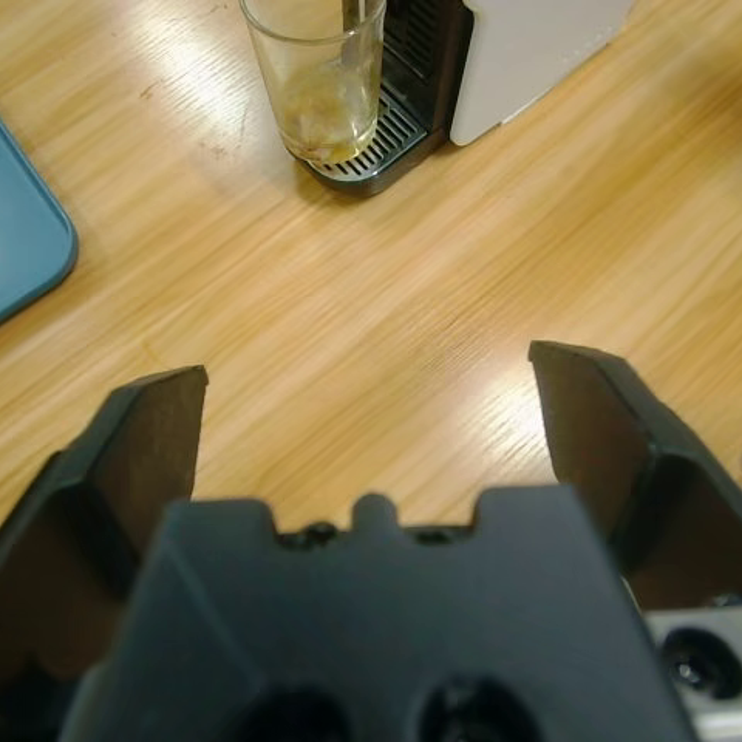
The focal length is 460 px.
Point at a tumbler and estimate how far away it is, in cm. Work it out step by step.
Location: (316, 70)
Opposite edges: (263, 81), (381, 81)
Span in the image = 381 - 263 = 118 px
Physical span ~ 6.4 cm
Distance from the camera = focal length * physical span / span in the image = 460 * 6.4 / 118 = 24.9 cm
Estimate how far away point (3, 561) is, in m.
0.061
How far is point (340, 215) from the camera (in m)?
0.315
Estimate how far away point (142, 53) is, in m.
0.344
